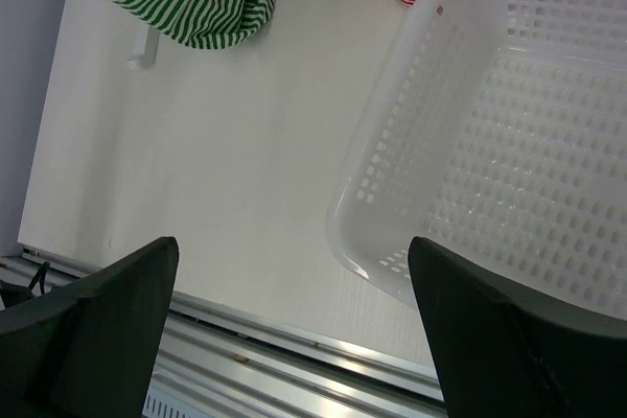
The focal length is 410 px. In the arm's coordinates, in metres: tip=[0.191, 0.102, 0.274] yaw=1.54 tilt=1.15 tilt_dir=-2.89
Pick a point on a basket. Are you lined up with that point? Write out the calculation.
Basket: pixel (488, 148)
Spot straight below the gripper: (447, 259)
Offset right in the picture: about 0.043 m
Offset up in the picture: about 0.096 m
Picture right, in the arm's axes = (cos(yaw), sin(yaw)) = (cos(1.54), sin(1.54)) = (0.031, 1.000)
Picture up, in the arm's axes = (-sin(yaw), cos(yaw)) = (-1.000, 0.031)
Move = offset right * picture right + offset up * picture up = 0.043 * (0.031, 1.000) + 0.096 * (-1.000, 0.031) = (-0.095, 0.046) m
Target = tip + move = (0.191, 0.102) + (-0.095, 0.046) = (0.096, 0.148) m
Distance to move = sqrt((-0.095)^2 + 0.046^2) = 0.106 m
Lined up (within 0.02 m)? 0.106 >= 0.02, so no
